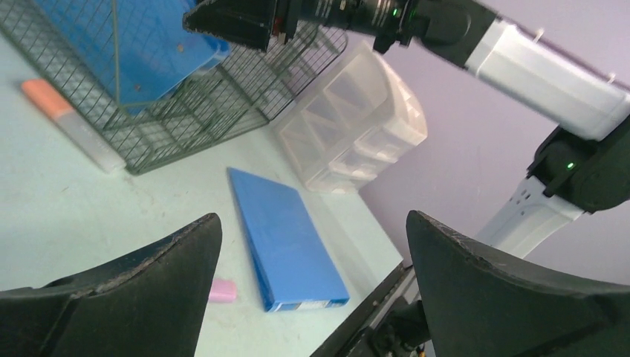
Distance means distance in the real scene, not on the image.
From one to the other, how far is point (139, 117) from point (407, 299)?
1.979ft

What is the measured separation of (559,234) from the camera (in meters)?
0.720

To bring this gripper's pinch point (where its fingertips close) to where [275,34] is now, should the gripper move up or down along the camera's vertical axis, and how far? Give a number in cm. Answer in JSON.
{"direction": "up", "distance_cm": 15.7}

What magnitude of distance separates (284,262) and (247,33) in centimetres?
29.1

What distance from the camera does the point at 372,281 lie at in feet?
2.035

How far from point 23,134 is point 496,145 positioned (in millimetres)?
843

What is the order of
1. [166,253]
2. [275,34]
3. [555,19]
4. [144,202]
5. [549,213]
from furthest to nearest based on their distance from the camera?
[555,19] → [549,213] → [144,202] → [275,34] → [166,253]

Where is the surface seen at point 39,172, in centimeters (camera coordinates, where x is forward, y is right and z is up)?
(28.3, -24.8, 0.6)

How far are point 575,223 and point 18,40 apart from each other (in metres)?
1.006

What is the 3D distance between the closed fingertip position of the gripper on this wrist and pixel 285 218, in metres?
0.375

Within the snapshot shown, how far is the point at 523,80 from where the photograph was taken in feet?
1.058

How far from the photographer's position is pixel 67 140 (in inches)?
12.66

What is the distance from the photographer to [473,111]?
778mm

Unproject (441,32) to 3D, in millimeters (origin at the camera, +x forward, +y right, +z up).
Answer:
(297, 117, 138)

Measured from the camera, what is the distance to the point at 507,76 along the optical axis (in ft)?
1.053

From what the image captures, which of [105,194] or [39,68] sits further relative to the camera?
[39,68]

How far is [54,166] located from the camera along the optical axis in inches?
11.66

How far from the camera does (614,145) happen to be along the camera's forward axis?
32.7 centimetres

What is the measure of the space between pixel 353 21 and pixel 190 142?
282 mm

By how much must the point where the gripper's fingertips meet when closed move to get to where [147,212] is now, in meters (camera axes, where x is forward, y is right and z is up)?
(0.192, -0.180, -0.017)

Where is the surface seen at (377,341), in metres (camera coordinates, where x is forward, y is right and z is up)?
(0.488, 0.093, -0.247)

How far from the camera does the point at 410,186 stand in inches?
33.55

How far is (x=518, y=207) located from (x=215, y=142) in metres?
0.447

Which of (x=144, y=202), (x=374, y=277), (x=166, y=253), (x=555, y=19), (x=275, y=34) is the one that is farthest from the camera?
(x=555, y=19)

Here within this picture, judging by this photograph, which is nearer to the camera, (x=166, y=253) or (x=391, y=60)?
(x=166, y=253)

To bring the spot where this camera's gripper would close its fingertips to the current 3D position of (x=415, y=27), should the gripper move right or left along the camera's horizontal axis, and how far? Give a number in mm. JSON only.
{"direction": "right", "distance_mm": 96}

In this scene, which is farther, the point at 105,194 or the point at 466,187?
the point at 466,187
